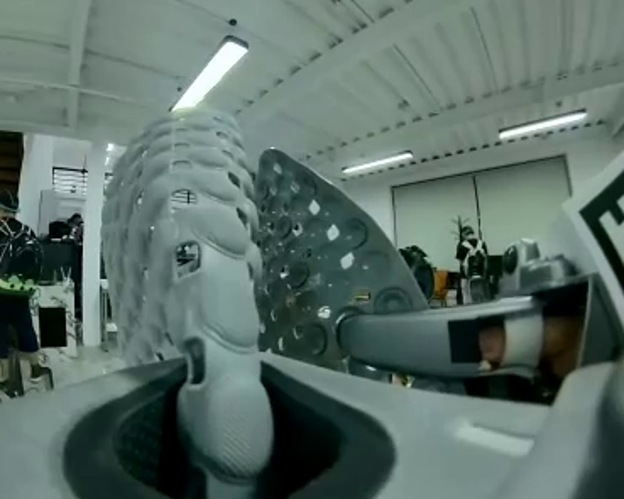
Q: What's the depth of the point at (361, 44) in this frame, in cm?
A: 177.4 cm.
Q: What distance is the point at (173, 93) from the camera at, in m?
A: 2.179 m.
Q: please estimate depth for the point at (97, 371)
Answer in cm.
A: 173.8 cm.
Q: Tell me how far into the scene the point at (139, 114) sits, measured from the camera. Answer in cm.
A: 238.5 cm.
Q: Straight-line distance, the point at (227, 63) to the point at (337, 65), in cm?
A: 93.5 cm.
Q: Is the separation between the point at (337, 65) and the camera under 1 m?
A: No.
